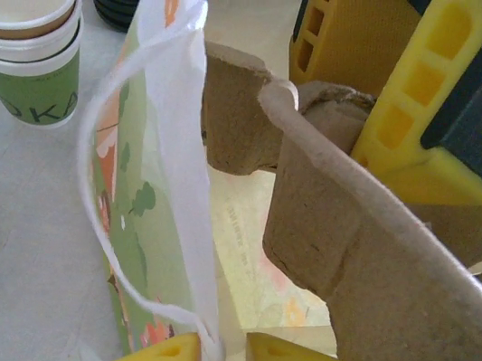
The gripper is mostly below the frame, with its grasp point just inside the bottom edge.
Is the paper cup at pixel (38,90) less than 120 millimeters from where the fingers end? -> no
